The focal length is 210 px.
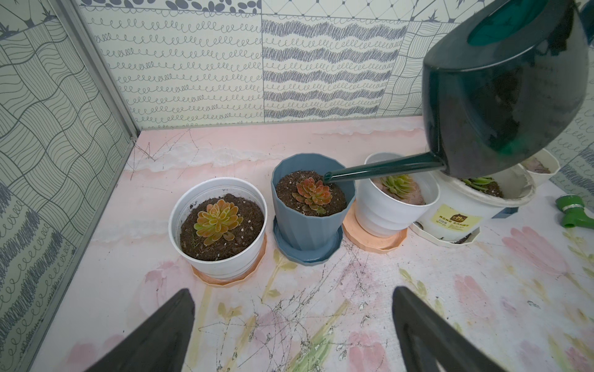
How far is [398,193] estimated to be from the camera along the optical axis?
0.365 m

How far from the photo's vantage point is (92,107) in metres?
0.489

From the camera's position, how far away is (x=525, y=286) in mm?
373

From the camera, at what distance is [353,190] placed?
0.332 meters

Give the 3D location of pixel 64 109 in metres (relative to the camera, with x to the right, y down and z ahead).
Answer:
(-0.453, -0.132, 0.412)

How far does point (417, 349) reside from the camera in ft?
0.265

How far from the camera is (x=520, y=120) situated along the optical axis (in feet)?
0.617

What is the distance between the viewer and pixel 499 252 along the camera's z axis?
0.416 m

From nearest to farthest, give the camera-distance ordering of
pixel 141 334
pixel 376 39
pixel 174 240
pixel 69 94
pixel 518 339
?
1. pixel 141 334
2. pixel 174 240
3. pixel 518 339
4. pixel 69 94
5. pixel 376 39

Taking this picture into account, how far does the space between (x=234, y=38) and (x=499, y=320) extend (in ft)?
2.471

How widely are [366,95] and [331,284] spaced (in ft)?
1.949

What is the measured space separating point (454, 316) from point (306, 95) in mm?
609

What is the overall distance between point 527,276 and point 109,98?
992 mm

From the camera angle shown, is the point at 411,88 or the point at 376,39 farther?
the point at 411,88

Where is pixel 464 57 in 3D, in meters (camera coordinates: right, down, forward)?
(0.153, -0.103, 0.185)

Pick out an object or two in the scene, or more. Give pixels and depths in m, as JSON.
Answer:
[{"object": "dark green watering can", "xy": [501, 87], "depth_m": 0.175}]

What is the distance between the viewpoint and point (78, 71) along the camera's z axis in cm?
45.7

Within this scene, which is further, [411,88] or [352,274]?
[411,88]
